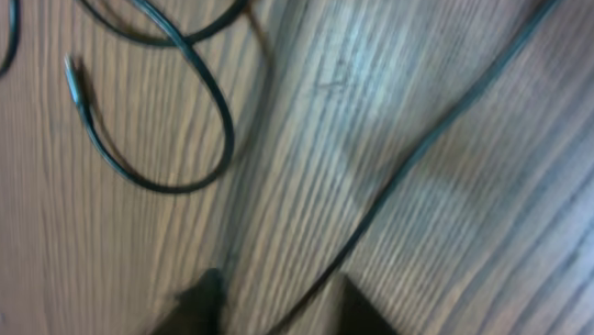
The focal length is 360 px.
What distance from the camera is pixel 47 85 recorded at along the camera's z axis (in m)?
0.231

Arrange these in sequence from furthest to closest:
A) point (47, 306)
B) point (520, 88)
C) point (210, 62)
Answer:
point (47, 306) → point (210, 62) → point (520, 88)

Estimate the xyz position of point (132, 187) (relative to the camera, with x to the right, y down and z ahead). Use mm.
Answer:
(-108, 13, 228)

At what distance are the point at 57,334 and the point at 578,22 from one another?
1.430ft

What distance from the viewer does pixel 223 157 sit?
0.172 m

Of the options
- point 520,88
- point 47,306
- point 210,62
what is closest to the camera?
point 520,88

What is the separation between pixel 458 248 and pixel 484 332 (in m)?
0.043

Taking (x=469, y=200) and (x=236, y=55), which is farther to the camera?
(x=236, y=55)

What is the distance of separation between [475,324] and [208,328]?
139mm

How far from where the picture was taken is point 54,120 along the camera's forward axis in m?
0.240

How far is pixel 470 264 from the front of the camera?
15.9 centimetres

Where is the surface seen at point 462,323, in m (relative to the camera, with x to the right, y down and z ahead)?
(0.076, 0.072, 0.168)

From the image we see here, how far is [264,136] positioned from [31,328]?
35.3 centimetres

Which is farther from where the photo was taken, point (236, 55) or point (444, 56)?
point (236, 55)

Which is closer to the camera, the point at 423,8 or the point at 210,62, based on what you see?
the point at 423,8

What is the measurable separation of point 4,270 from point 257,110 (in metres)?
0.336

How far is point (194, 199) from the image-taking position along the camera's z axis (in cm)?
21.0

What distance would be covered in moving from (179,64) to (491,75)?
146 millimetres

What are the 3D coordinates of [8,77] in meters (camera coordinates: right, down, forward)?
(-0.210, -0.065, 0.246)

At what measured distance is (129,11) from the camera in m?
0.187

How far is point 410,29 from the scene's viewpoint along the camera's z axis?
0.457 ft

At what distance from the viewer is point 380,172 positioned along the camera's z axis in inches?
6.36

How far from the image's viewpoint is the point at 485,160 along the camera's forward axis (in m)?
0.144
